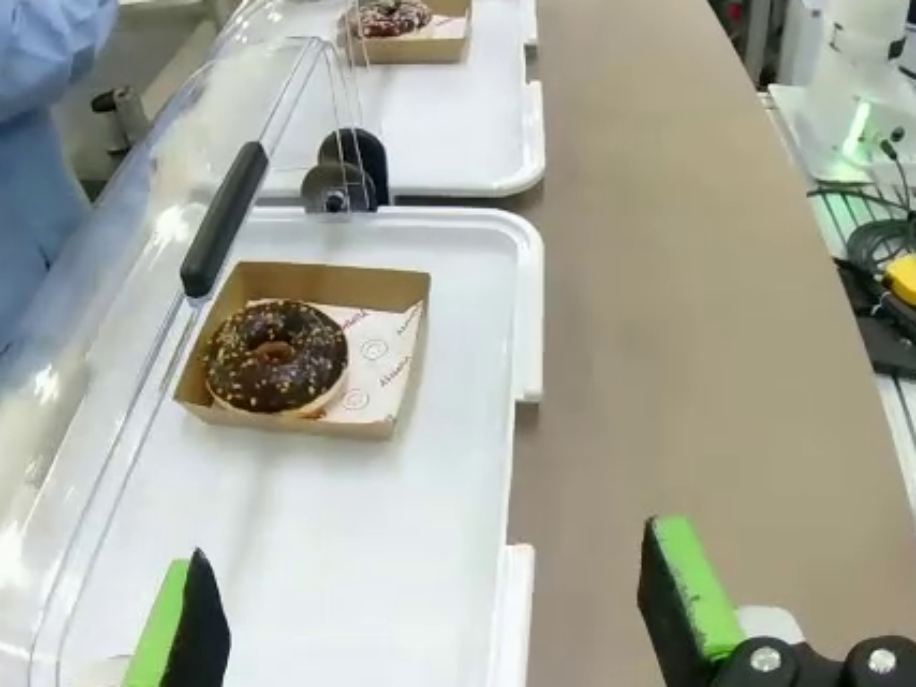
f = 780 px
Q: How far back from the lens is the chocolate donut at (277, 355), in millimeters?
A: 489 mm
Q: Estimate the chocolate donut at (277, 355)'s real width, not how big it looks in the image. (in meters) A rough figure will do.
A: 0.09 m
